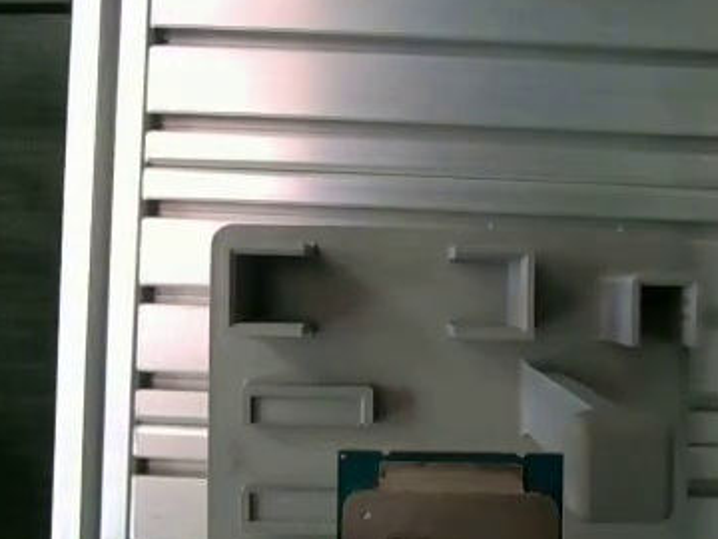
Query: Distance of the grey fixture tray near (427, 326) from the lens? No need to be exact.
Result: roughly 36 cm
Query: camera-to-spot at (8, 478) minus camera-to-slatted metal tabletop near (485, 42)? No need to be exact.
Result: roughly 85 cm
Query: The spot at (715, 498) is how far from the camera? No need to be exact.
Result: roughly 36 cm
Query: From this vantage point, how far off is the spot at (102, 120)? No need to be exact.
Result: roughly 37 cm
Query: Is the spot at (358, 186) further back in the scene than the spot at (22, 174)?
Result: no
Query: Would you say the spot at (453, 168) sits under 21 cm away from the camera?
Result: no
